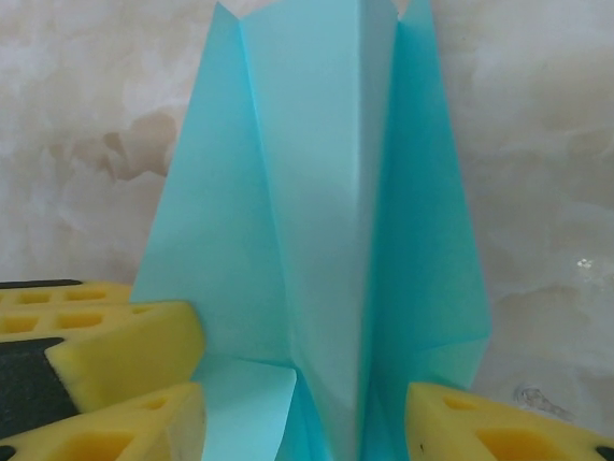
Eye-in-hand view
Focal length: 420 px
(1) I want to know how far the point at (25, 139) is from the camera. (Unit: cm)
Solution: 19.8 cm.
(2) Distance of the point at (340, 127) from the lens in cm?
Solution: 10.1 cm.
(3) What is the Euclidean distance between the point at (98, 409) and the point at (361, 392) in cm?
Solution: 5.7 cm.
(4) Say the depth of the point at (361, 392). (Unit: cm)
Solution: 10.0 cm.
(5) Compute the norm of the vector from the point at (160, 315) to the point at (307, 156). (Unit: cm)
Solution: 5.1 cm.
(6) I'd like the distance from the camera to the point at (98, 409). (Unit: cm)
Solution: 8.1 cm.
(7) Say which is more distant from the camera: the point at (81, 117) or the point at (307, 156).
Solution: The point at (81, 117).
